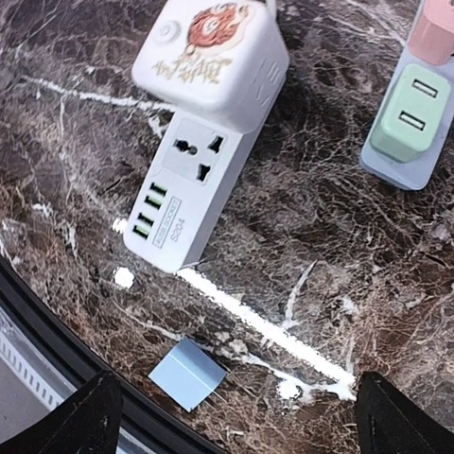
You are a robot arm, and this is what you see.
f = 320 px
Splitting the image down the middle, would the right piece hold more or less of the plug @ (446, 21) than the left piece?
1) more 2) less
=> 1)
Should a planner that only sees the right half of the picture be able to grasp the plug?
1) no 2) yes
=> 2)
